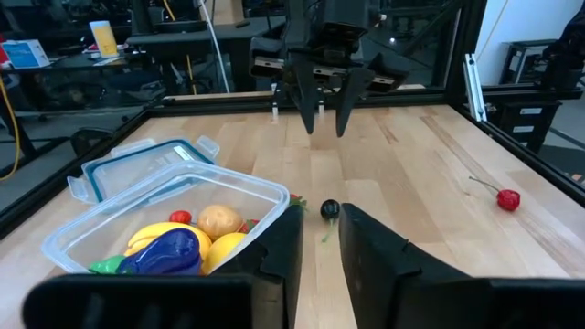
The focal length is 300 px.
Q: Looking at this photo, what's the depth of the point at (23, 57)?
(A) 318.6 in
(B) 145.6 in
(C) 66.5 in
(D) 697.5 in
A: (C)
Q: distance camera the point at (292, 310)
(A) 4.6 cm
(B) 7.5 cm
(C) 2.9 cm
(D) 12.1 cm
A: (B)
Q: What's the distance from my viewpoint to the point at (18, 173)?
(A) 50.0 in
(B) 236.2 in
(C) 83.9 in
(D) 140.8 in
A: (C)
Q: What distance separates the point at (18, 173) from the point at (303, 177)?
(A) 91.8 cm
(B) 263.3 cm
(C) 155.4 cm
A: (B)
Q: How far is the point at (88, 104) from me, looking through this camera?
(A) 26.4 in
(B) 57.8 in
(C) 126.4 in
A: (C)
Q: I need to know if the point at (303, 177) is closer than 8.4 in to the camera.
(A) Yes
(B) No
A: (B)
